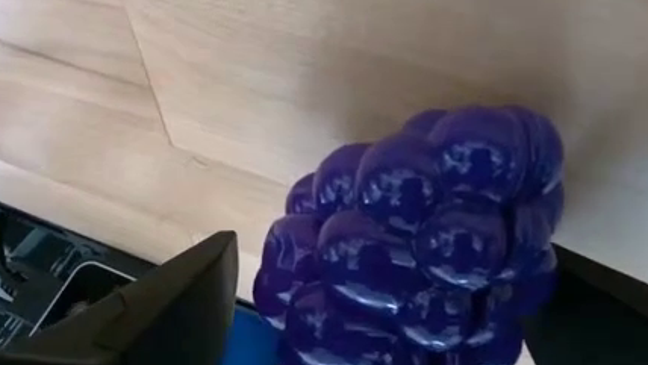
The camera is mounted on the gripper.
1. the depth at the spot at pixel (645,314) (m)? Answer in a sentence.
The depth is 0.066 m.
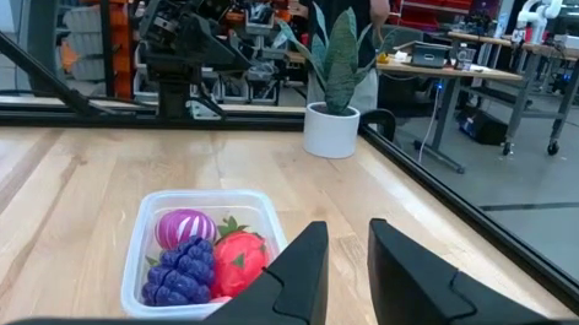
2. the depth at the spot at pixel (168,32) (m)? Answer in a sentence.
The depth is 0.525 m.
